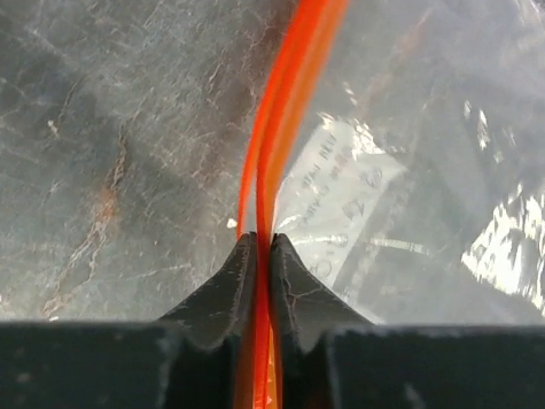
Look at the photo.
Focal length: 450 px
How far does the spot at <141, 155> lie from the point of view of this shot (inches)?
7.4 inches
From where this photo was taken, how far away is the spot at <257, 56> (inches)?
7.8 inches
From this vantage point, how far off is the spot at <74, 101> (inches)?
6.9 inches
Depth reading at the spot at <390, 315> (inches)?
9.8 inches
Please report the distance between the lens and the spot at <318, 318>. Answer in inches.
3.2 inches
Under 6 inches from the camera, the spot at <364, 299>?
Nope
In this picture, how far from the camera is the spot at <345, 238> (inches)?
9.0 inches
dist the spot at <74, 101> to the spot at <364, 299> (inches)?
6.7 inches
